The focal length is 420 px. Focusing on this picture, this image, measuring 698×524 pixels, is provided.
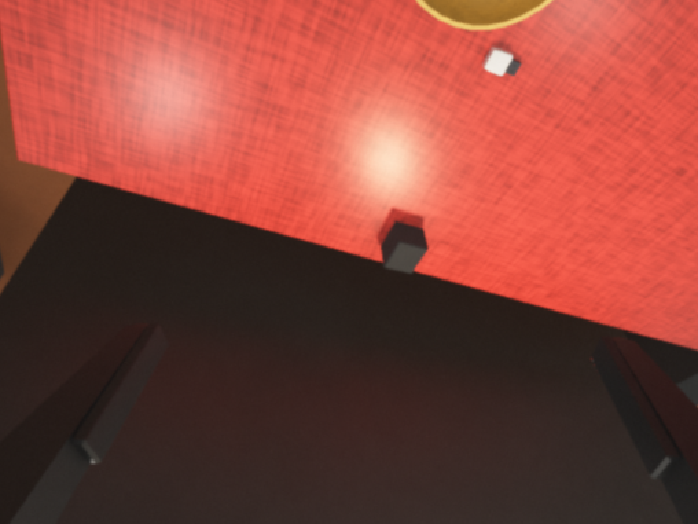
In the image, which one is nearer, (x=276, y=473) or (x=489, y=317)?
(x=276, y=473)

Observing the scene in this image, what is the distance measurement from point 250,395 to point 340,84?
369 millimetres

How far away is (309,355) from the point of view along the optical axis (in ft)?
1.945

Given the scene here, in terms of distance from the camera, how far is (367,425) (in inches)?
21.76

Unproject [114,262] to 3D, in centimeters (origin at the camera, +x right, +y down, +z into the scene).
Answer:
(-30.3, 0.2, 57.4)

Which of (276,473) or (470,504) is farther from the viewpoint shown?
(470,504)

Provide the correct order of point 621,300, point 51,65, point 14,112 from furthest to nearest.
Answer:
point 621,300, point 14,112, point 51,65

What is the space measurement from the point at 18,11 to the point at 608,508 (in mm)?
920

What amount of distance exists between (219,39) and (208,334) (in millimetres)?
347

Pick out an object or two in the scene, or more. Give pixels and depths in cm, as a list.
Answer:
- USB stick [500, 62]: 36.5 cm
- block [404, 248]: 48.0 cm

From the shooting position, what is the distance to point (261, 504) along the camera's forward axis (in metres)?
0.442

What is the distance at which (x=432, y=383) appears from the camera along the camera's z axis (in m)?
0.647

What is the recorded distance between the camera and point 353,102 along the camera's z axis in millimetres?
396

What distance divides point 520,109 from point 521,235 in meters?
0.178

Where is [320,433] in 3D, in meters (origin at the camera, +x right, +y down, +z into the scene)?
(-0.034, 0.218, 0.520)

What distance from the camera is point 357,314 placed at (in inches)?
26.90

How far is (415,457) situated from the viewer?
0.548 meters

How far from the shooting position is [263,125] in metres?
0.410
